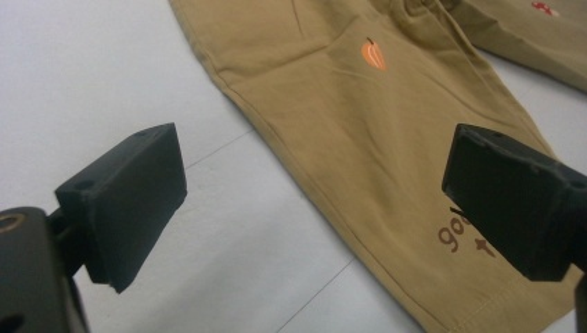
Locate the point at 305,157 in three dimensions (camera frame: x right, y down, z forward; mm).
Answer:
(7, -5, 176)

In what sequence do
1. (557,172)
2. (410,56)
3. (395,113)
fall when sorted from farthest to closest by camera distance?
(410,56), (395,113), (557,172)

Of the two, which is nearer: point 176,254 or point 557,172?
point 557,172

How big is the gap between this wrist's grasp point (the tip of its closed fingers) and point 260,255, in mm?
64

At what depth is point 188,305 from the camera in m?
0.131

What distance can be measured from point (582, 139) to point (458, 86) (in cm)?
9.0

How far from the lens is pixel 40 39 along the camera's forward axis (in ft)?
0.653

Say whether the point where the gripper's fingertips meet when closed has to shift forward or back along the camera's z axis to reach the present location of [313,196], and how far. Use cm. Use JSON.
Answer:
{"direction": "forward", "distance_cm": 5.6}

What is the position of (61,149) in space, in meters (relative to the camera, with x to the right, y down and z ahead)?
(-0.126, -0.010, 0.161)

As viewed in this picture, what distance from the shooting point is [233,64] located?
0.665ft

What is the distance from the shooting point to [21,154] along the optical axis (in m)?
0.157

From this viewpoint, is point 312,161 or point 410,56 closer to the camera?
point 312,161

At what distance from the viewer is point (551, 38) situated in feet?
0.841

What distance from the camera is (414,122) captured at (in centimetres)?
19.8

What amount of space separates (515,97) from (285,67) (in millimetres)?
160

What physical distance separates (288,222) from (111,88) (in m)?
0.139

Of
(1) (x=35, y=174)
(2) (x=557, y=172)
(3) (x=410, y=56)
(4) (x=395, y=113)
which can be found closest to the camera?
(2) (x=557, y=172)

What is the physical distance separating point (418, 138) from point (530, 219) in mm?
133

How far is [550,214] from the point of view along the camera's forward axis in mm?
62

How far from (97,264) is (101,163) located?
0.074 ft

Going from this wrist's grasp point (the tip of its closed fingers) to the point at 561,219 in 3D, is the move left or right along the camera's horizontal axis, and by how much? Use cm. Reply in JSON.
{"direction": "right", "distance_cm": 5.0}

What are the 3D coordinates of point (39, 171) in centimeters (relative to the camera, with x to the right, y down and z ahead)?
(-13.1, 0.2, 15.4)

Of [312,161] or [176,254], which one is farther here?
[312,161]

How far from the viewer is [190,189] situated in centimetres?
15.8

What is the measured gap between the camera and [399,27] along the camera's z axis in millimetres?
233

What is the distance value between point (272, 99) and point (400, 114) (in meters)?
0.086

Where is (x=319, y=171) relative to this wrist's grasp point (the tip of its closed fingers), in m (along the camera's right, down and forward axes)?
(0.010, 0.007, 0.064)
